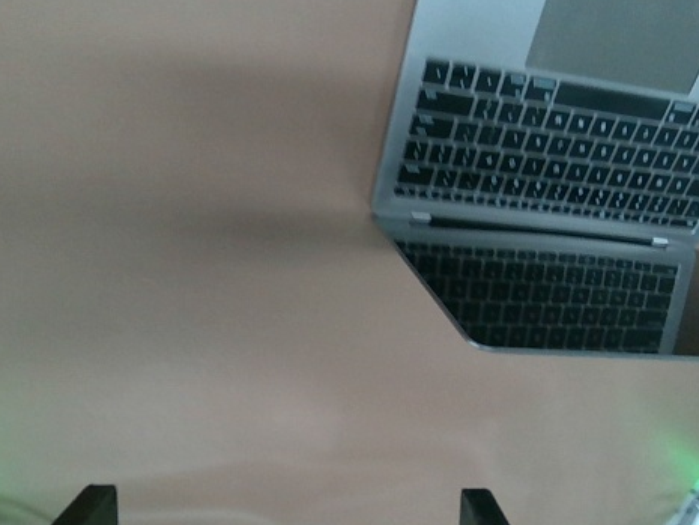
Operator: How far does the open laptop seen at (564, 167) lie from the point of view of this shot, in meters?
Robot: Maybe 0.455m.
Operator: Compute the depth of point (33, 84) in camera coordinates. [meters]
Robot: About 0.359m.
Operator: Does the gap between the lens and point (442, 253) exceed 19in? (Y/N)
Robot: N
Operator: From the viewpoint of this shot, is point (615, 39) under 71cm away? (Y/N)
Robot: Y
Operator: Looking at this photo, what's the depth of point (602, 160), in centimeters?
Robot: Maybe 45.7cm.
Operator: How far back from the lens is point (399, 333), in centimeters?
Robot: It's roughly 51.4cm from the lens.
